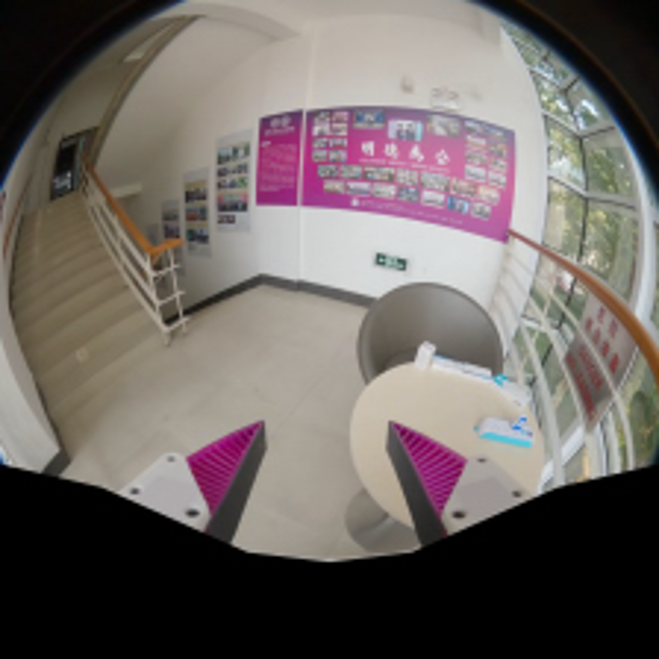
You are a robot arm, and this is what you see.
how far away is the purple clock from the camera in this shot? This image doesn't seem to have a purple clock in it.
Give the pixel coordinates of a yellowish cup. I can't answer that: there isn't a yellowish cup in the photo.
Taking depth into account, what's the distance between the small green sign at (386, 266) and the spot at (342, 366)? The distance is about 1.20 m.
How far into the scene is the round white table, counting from the camera? That's 0.63 m.
